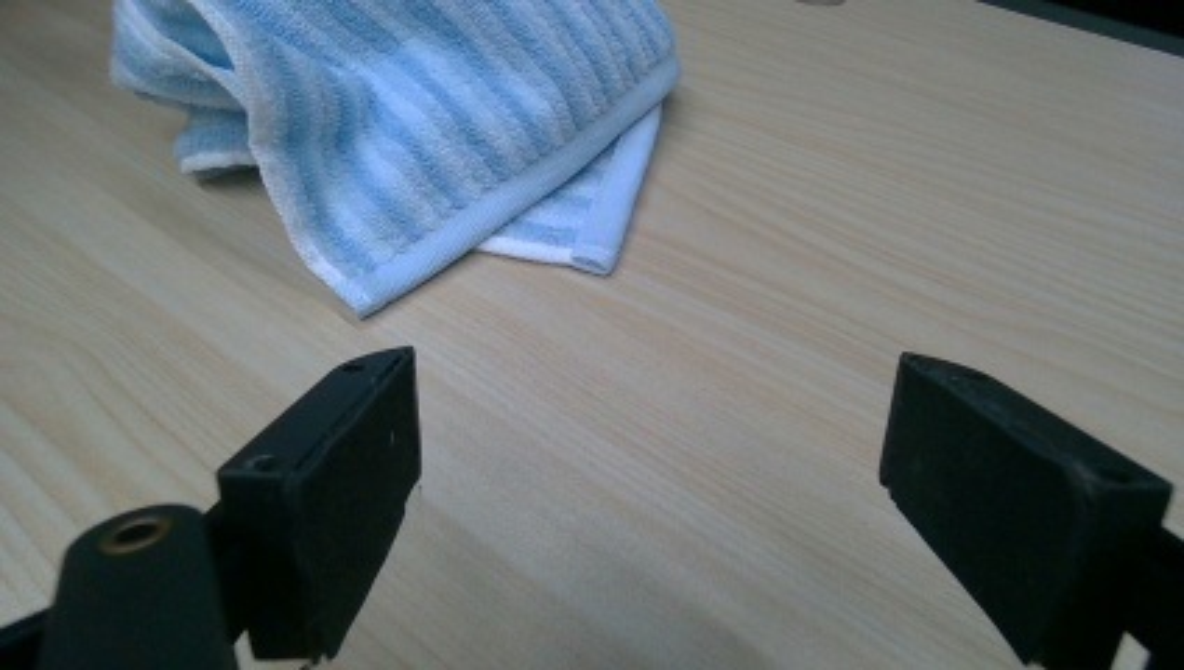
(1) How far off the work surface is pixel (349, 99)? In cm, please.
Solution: 3.5cm
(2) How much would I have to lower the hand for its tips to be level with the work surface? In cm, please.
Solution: 4.5cm
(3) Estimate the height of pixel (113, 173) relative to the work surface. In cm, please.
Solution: 0.0cm
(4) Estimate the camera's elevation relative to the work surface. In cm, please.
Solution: 13.2cm
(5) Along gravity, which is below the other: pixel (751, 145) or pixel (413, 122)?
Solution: pixel (751, 145)
